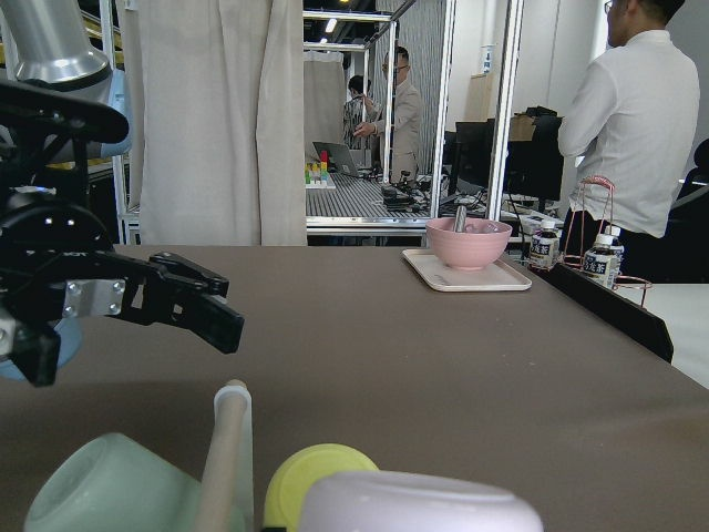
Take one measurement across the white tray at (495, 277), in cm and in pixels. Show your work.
True size: about 26.2 cm
Edges: (413, 267), (531, 284)
Size in the image = sqrt((531 - 413)^2 + (284 - 267)^2) = 119 px
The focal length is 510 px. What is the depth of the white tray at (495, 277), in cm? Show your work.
Depth = focal length * true size / size in the image = 510 * 26.2 / 119 = 112.3 cm
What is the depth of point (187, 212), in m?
1.93
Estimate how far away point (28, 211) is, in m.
0.29
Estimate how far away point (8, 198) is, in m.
0.29
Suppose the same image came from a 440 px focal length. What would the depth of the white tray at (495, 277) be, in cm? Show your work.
Depth = focal length * true size / size in the image = 440 * 26.2 / 119 = 96.9 cm
